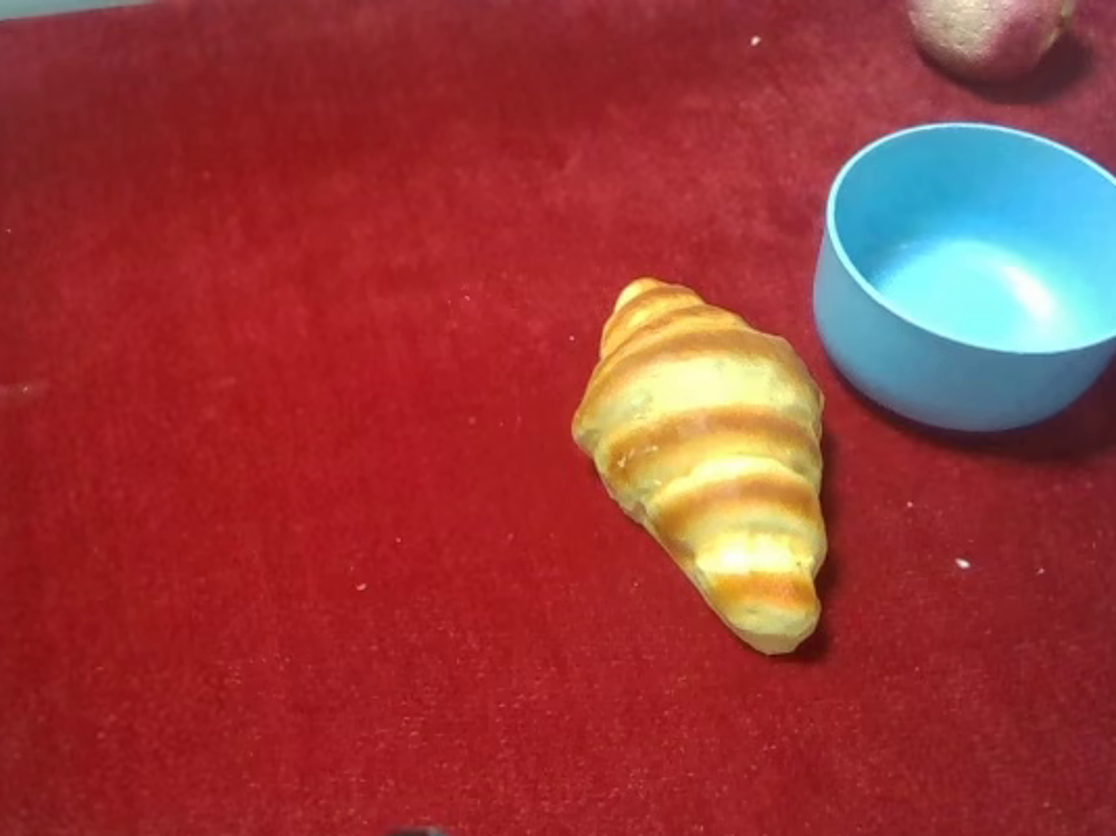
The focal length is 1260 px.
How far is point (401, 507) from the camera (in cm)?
40.9
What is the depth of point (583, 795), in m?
0.355
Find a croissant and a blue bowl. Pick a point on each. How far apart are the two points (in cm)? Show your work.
Croissant: pixel (708, 461), depth ~ 37.8 cm
Blue bowl: pixel (985, 274), depth ~ 46.0 cm
Gap across the image ~ 13.3 cm
Depth gap = 46.0 - 37.8 = 8.2 cm
Total distance = sqrt(gap across the image**2 + depth gap**2) = sqrt(13.3**2 + 8.2**2) = 15.6 cm
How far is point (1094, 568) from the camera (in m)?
0.401
